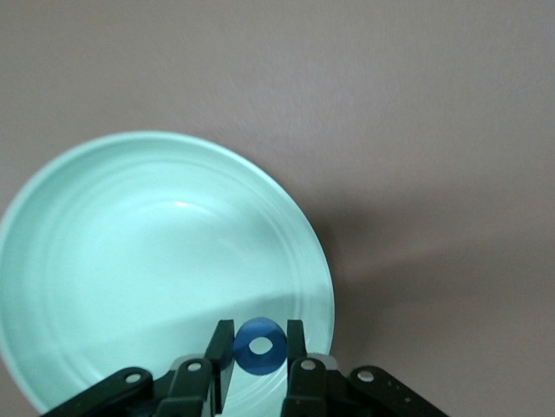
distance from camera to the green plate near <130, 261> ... 209 mm
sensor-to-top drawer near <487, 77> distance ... not found
